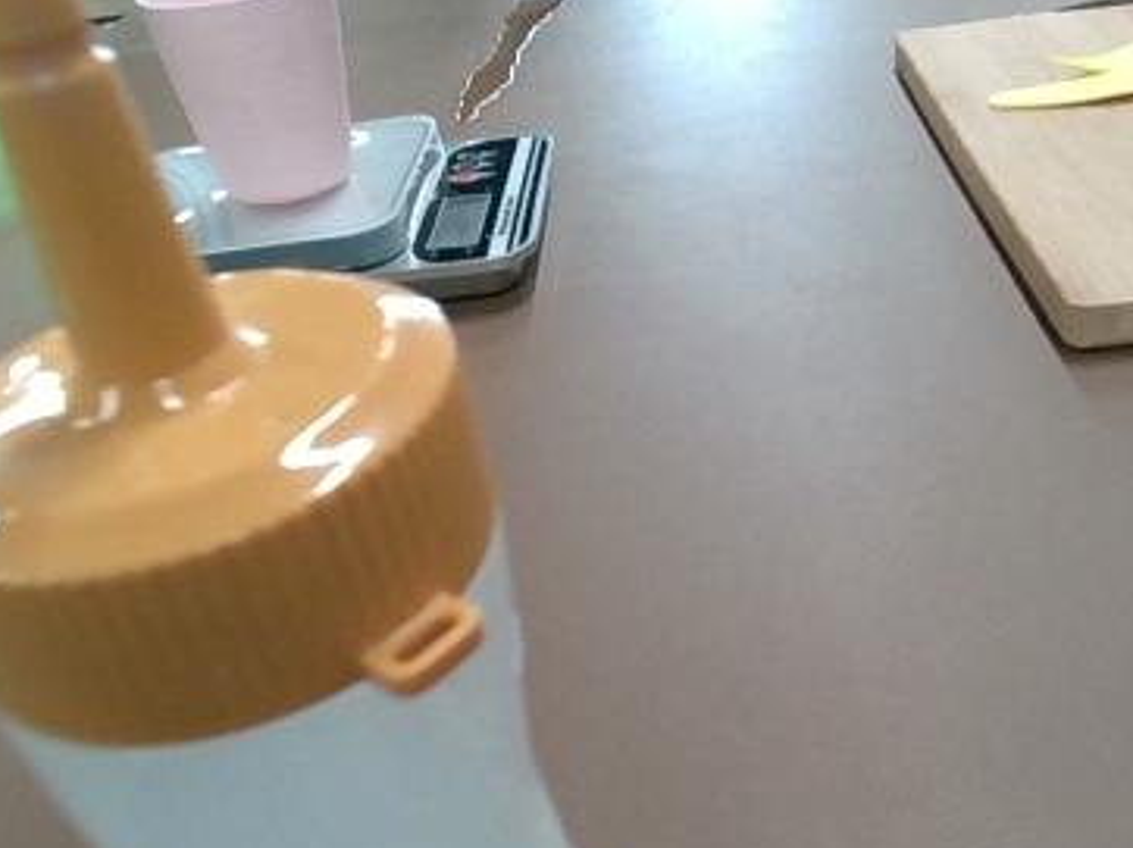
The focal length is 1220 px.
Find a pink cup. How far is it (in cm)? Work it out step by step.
Location: (248, 26)
Endpoints: (177, 91), (341, 68)
Span in the image = √((341 - 177)² + (91 - 68)²) = 166 px
Physical span ≈ 6.5 cm
Depth = focal length × physical span / span in the image = 1220 × 6.5 / 166 = 47.8 cm
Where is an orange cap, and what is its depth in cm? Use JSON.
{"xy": [198, 511], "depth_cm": 9.1}
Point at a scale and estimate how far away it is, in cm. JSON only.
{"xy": [436, 214], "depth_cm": 52.0}
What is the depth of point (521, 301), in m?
0.483
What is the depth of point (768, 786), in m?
0.267
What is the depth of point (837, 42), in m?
0.701
